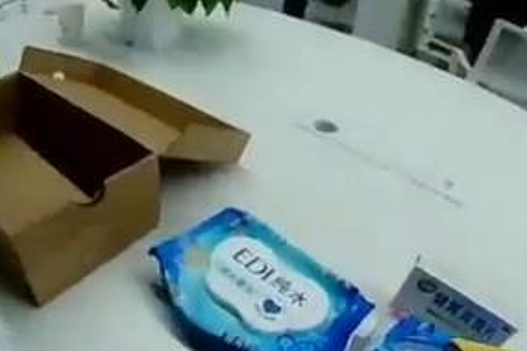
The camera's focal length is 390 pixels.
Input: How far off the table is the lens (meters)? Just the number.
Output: 0.290
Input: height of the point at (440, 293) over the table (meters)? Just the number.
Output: 0.051
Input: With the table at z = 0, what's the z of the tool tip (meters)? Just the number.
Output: 0.172
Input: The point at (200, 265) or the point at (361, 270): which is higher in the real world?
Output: point at (200, 265)
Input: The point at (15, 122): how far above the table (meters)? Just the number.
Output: 0.018
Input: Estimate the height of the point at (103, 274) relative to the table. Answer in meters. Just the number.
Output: 0.000
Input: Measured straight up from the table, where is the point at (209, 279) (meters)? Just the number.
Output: 0.036
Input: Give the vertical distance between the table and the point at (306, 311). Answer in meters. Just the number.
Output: 0.035
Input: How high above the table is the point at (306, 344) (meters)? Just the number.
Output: 0.034
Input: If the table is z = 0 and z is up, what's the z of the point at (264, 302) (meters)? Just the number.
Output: 0.036
